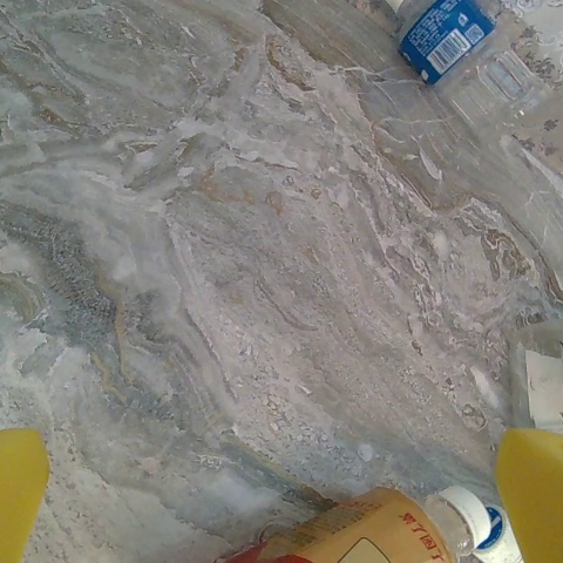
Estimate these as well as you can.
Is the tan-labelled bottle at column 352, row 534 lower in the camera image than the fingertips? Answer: Yes
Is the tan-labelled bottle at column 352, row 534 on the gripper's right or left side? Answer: Right
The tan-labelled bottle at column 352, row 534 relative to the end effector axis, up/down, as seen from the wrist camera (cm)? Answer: Down by 11.9 centimeters
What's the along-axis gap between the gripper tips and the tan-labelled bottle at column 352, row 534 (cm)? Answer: Roughly 6.8 centimeters
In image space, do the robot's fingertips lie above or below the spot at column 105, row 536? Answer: Above
